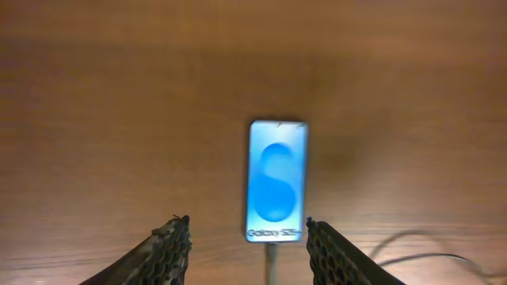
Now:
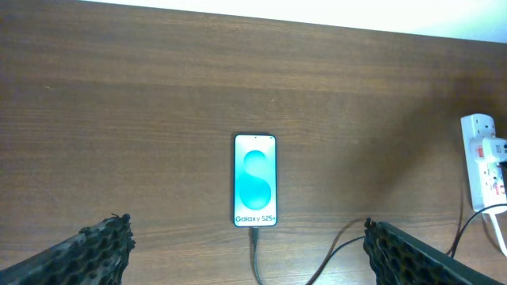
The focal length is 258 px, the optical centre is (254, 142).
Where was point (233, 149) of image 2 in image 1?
[247, 141]
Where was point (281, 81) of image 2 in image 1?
[320, 40]
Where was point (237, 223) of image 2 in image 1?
[250, 238]
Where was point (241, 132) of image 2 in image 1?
[259, 117]
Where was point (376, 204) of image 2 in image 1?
[431, 214]
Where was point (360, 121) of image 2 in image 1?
[426, 102]
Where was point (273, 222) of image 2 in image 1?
[297, 237]
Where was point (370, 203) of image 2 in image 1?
[423, 212]
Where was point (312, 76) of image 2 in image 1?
[365, 33]
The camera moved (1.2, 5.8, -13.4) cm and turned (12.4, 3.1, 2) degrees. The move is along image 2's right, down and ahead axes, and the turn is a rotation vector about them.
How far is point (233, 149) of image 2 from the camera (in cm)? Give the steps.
Same point in image 1: (247, 141)
Lens distortion: small
With the camera's turn undone = (247, 141) rotated by (-12.4, -3.1, -2) degrees = (234, 198)
Shift in y = 198 - 149 = 49 px
Pixels from centre = 198 - 142 = 56 px
Depth = (focal length * move down - pixels from centre * move ahead) / shift = (258 * 5.8 - 56 * (-13.4)) / 49 = (1496.4 - (-750.4)) / 49 = 2246.8 / 49 = 45.9 cm
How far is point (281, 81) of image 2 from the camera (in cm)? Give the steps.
Same point in image 1: (320, 40)
Lens distortion: small
With the camera's turn undone = (320, 40) rotated by (-12.4, -3.1, -2) degrees = (299, 99)
Shift in x = 299 - 281 = 18 px
Pixels from centre = 299 - 254 = 45 px
Depth = (focal length * move right - pixels from centre * move ahead) / shift = (258 * 1.2 - 45 * (-13.4)) / 18 = (309.6 - (-603)) / 18 = 912.6 / 18 = 50.7 cm
